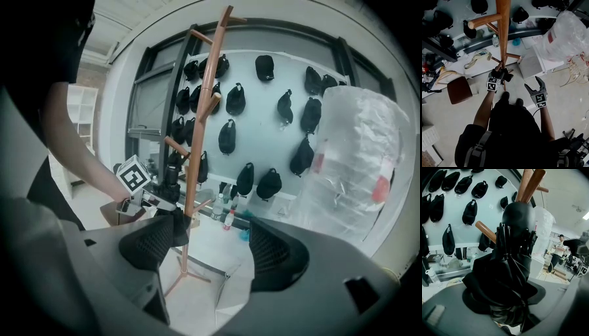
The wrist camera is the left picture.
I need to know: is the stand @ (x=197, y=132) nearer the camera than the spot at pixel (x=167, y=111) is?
Yes
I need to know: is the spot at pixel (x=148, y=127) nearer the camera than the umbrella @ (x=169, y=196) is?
No
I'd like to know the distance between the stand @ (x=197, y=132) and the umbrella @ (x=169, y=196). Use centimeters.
Best guess: 21.5 cm.
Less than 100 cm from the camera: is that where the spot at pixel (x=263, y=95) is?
Yes
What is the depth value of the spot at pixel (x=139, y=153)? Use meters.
Close to 1.431 m.
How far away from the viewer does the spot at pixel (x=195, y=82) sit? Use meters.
Close to 0.783 m.
